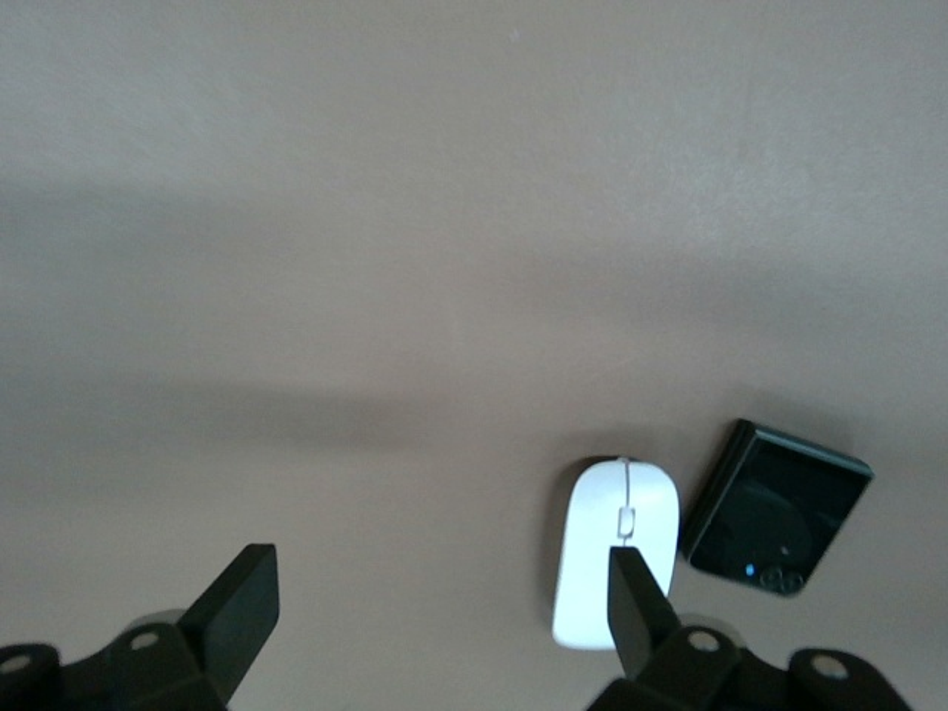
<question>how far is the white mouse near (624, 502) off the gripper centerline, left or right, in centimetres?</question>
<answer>8 cm right.</answer>
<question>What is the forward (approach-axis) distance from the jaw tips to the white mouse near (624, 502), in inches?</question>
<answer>4 in.</answer>
